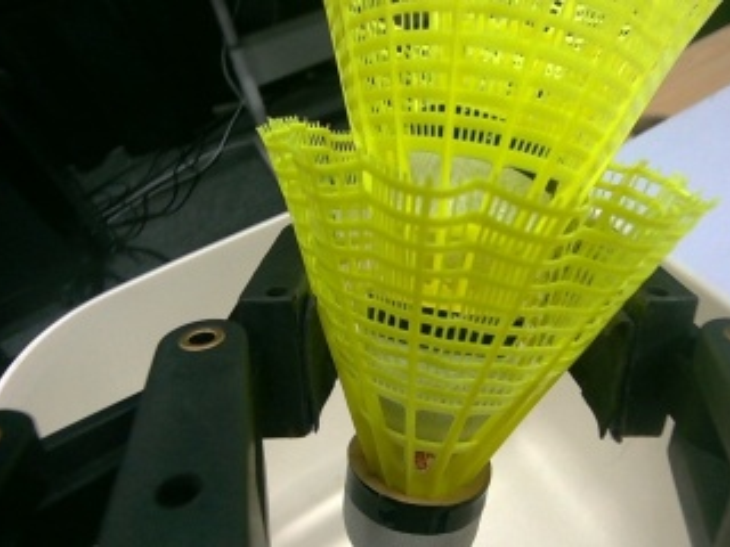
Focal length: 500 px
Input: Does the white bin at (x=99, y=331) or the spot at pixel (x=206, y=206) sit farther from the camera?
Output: The spot at pixel (x=206, y=206) is further away.
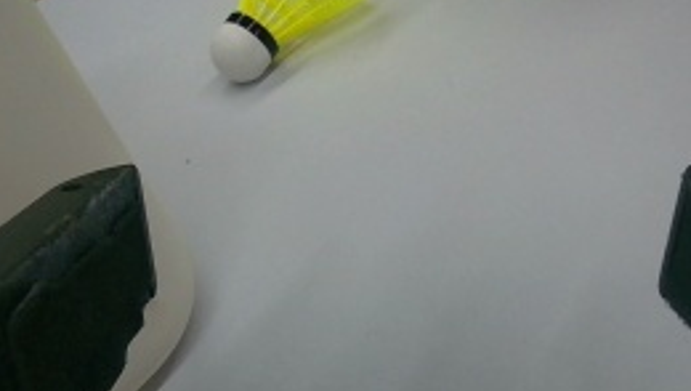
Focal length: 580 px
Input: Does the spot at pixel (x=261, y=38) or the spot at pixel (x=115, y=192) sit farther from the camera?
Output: The spot at pixel (x=261, y=38) is further away.
